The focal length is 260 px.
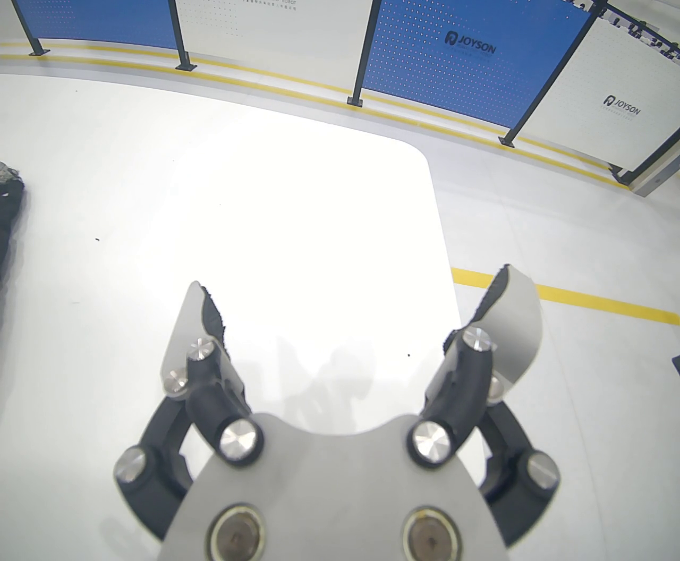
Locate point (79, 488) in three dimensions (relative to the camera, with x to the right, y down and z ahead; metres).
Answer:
(-0.159, 0.135, 0.136)

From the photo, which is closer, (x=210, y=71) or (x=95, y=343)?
(x=95, y=343)

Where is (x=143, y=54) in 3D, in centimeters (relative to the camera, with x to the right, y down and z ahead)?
(-174.7, -194.5, 211.0)

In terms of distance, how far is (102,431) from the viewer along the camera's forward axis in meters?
0.156

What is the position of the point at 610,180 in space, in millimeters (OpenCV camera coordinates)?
(2728, -894, 2339)

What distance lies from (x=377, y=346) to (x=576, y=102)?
296.1 centimetres

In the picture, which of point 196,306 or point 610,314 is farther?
point 610,314

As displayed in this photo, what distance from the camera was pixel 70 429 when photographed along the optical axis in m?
0.152

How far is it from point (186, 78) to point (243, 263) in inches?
103.89

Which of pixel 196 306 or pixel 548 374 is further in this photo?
pixel 548 374

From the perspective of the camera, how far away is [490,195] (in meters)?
1.785

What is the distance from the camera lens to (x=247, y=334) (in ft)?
0.688

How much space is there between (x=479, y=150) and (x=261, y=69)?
2.000 metres

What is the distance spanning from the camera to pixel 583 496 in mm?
818

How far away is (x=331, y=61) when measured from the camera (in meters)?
1.996

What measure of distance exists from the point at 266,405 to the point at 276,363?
3.1 cm

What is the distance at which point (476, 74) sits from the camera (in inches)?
75.94

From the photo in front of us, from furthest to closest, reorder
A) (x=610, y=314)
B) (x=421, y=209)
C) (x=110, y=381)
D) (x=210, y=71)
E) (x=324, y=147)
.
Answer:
(x=210, y=71) → (x=610, y=314) → (x=324, y=147) → (x=421, y=209) → (x=110, y=381)

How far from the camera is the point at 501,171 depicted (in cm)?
200.9

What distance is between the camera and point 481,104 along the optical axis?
2.121 m

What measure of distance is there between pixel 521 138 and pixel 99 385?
325.4cm

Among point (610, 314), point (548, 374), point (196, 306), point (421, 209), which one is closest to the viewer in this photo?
point (196, 306)

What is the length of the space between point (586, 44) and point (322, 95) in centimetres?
199.7
